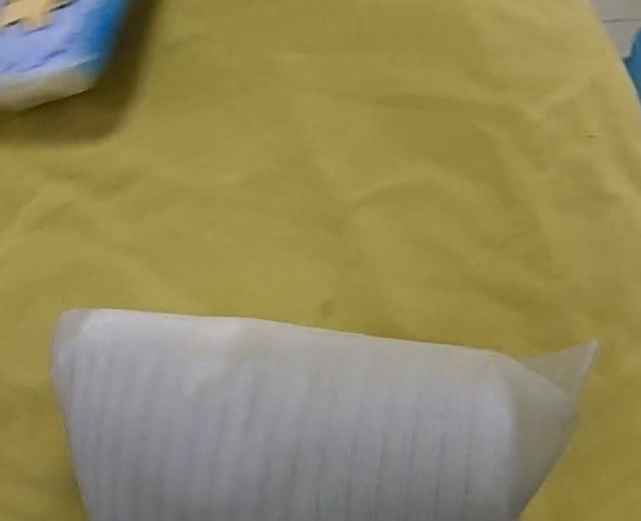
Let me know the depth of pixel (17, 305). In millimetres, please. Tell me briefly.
From the lens, pixel (17, 305) is about 132mm away.

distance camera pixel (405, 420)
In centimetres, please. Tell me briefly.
Along the camera's viewing axis, pixel (405, 420) is 7.1cm out.

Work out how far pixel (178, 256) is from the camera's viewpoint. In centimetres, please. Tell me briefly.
From the lens, pixel (178, 256) is about 13.3cm away.

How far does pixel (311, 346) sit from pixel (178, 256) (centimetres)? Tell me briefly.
Pixel (311, 346) lies at a distance from pixel (178, 256) of about 6.7cm.

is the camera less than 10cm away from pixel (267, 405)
Yes.

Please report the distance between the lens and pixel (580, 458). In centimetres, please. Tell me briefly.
The camera is separated from pixel (580, 458) by 13.2cm.

